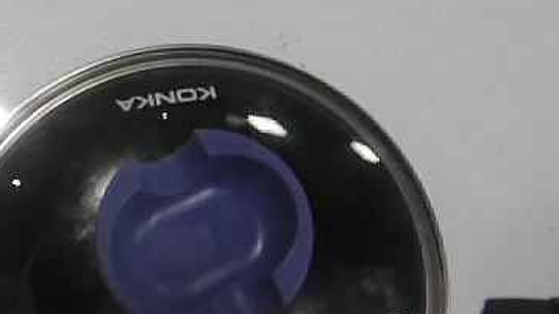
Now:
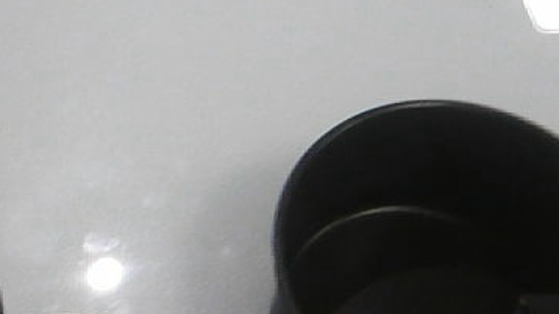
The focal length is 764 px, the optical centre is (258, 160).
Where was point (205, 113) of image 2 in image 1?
out of view
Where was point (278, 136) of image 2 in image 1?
[4, 87]
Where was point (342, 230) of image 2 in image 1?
hidden
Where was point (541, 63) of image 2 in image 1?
out of view
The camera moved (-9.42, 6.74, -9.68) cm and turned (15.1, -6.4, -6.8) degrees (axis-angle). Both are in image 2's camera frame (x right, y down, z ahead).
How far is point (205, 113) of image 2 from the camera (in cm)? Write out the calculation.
Match in image 1: out of view, so can't triangulate
Estimated depth ≈ 48.4 cm
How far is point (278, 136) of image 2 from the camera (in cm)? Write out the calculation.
Match in image 1: (4, 87)
Lens distortion: small
With the camera's turn undone = (4, 87) rotated by (-15.1, 6.4, 6.8) degrees = (93, 265)
Parallax in x = 93 - 278 = -185 px
Pixels from centre = 93 - 258 = -165 px
Depth = (focal length · move right - pixels from centre · move ahead) / parallax = (764 · (-9.42) - (-165) · (-9.68)) / (-185) = (-7196.88 - 1597.2) / (-185) = -8794.08 / (-185) = 47.5 cm
